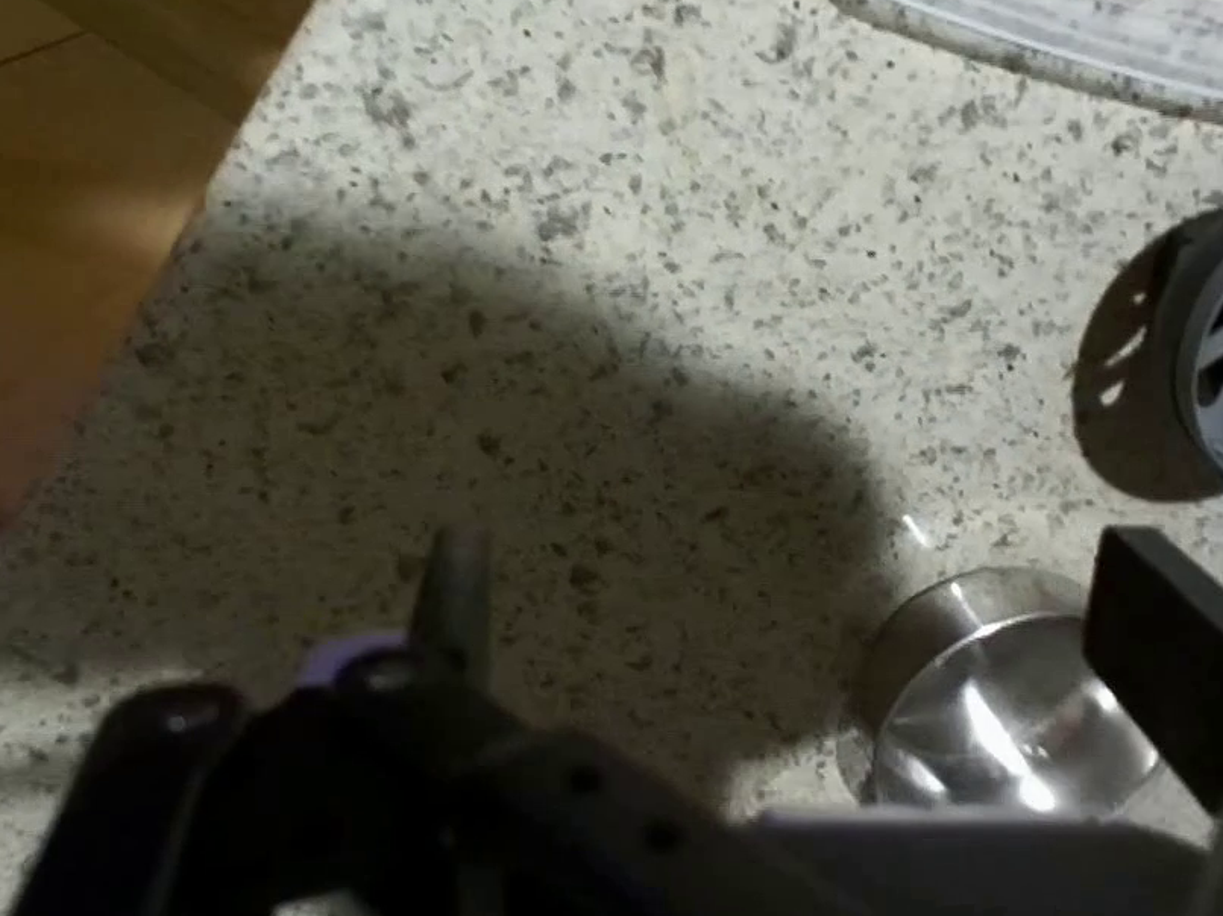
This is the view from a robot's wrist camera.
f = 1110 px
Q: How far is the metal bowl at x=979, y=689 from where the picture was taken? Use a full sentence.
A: The image puts the metal bowl at x=979, y=689 at a depth of 0.423 metres.
